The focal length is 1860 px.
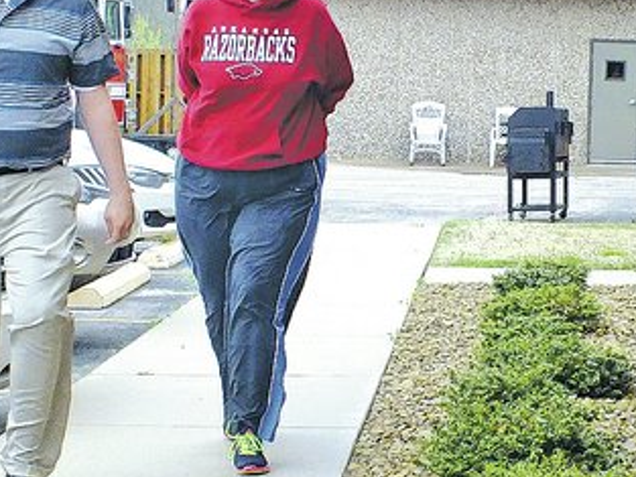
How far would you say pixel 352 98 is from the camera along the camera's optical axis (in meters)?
33.9

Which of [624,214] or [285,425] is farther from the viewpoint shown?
[624,214]

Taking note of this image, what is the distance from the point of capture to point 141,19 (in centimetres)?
5267

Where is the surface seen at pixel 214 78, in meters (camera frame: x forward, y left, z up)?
(6.86, 0.38, 0.59)

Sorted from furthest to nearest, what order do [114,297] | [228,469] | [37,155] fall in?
[114,297], [228,469], [37,155]

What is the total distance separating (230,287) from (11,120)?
53.2 inches

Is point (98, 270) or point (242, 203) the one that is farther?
point (98, 270)

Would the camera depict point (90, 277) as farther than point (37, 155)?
Yes

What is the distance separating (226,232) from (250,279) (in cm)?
26

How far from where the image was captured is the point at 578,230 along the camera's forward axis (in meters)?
18.0

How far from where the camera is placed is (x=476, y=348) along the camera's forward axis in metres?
9.26

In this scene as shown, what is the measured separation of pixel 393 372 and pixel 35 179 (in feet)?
12.3

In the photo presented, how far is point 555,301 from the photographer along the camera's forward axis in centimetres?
1007

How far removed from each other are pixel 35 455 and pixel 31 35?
1337 mm

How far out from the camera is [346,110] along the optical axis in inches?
1335

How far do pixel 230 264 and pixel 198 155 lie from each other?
43 cm

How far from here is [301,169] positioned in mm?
6931

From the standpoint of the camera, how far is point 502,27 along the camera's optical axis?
3371 cm

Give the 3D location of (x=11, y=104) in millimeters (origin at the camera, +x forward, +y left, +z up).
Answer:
(5873, 959, 420)

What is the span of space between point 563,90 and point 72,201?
28133mm

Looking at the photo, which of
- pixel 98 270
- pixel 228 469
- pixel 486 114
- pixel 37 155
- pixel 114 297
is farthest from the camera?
pixel 486 114

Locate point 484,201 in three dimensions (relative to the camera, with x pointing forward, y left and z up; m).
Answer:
(23.03, -2.07, 0.45)

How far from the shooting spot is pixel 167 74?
31.3 meters
